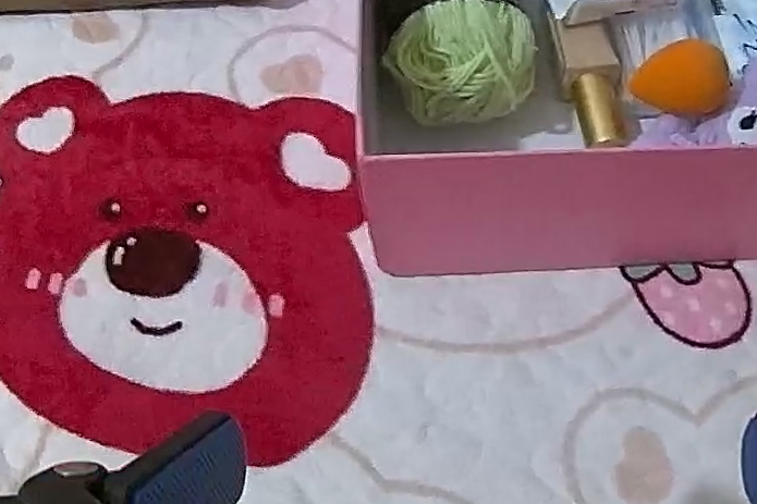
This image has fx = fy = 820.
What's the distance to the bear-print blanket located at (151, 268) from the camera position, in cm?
Around 39.0 centimetres.
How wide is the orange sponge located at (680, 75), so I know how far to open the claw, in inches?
Somewhere near 1.9 inches.
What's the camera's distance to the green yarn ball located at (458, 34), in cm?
39.4 centimetres, roughly.
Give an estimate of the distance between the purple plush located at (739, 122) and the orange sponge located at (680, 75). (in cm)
Roughly 4.1 centimetres.
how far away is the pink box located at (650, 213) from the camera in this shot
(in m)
Somewhere near 0.362 metres.
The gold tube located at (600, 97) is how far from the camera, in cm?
Somewhere near 43.0 centimetres.
